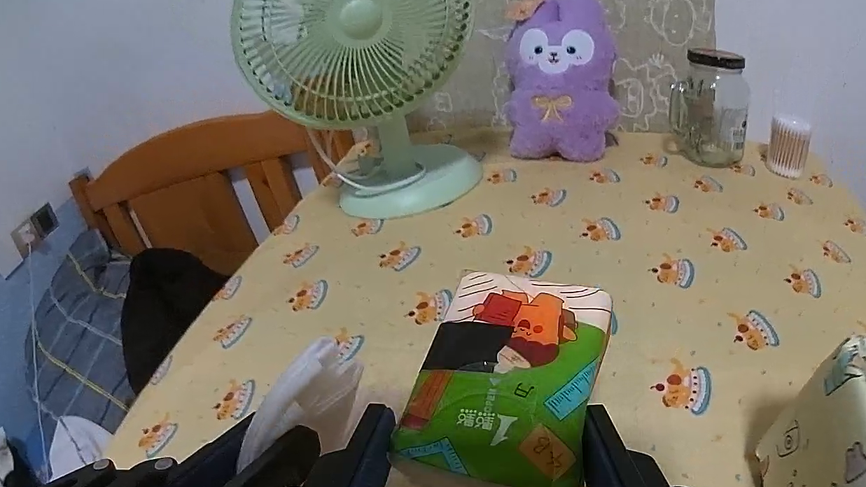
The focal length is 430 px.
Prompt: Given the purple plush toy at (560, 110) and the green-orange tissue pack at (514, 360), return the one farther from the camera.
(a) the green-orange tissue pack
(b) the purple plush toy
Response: b

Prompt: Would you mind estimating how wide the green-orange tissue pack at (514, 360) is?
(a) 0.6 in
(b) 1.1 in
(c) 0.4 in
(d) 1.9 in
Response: d

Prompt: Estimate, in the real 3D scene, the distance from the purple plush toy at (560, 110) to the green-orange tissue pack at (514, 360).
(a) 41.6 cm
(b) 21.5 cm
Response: a

